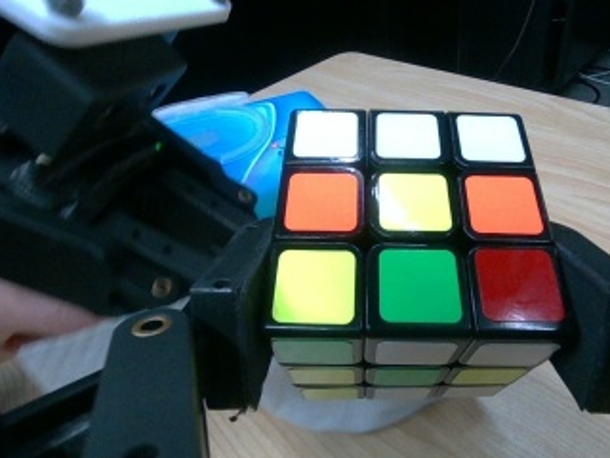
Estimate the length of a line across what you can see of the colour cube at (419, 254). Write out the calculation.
Physical size ≈ 5.2 cm
Opposite edges: (271, 254), (555, 254)
Apparent size = 555 − 271 = 284 px
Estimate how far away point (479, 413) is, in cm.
19.7
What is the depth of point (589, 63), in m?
1.764
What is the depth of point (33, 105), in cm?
9.8
